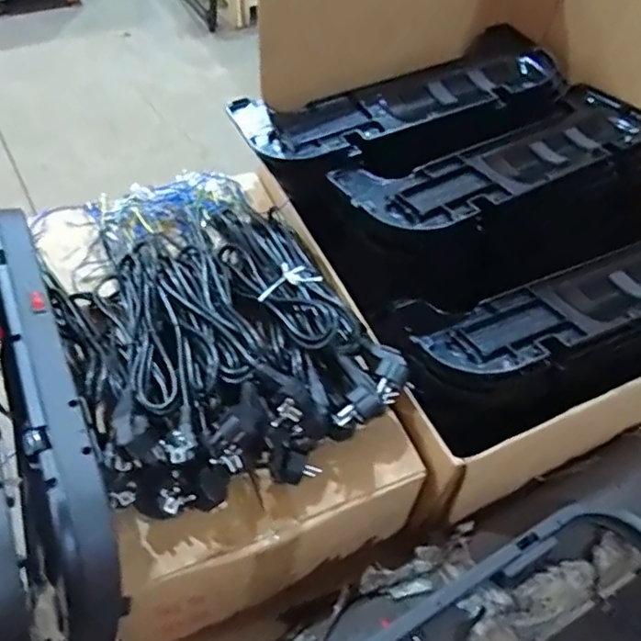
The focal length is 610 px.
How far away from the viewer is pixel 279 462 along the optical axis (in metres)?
0.603

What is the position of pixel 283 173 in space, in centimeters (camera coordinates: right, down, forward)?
(-5.0, -19.7, 81.3)

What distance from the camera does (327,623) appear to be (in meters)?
0.610

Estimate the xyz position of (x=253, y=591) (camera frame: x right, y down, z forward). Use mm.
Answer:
(-73, 298, 669)

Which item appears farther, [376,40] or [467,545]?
[376,40]

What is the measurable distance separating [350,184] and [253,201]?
7.77 inches

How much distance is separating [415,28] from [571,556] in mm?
748

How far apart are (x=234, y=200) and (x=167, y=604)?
0.543m

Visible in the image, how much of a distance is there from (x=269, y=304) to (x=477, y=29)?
0.611m

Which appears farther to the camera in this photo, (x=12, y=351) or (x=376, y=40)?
(x=376, y=40)

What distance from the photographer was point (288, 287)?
0.705m

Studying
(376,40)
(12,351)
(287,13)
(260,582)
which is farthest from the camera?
(376,40)

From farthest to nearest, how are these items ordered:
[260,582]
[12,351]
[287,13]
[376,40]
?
1. [376,40]
2. [287,13]
3. [260,582]
4. [12,351]

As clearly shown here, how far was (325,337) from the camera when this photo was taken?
63.2 cm

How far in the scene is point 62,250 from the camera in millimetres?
815

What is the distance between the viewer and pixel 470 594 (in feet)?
2.003

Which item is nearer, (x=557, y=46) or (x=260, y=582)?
(x=260, y=582)

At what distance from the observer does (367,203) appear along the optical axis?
0.741 m

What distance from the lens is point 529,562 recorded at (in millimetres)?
620

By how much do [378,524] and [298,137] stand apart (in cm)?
50.1

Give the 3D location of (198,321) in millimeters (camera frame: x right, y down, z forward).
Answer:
(-135, 2, 676)

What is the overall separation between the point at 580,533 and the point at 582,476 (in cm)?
7.7

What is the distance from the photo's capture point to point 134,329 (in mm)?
708
